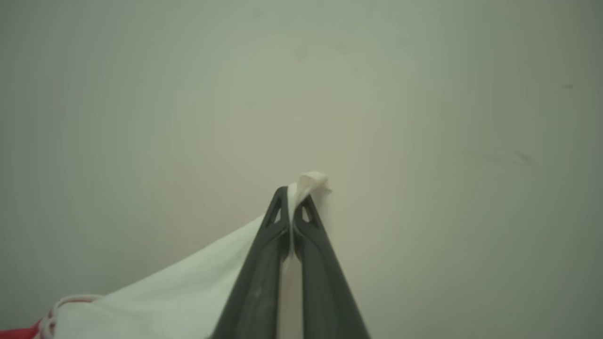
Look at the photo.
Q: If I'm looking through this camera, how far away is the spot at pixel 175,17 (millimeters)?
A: 296 mm.
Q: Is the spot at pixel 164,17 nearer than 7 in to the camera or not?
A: No.
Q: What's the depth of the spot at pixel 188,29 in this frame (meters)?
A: 0.294 m.
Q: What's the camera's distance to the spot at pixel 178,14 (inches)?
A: 11.7 in.
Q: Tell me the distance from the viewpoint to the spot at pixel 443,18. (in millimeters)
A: 237 mm.
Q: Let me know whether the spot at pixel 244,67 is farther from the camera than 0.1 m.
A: Yes.
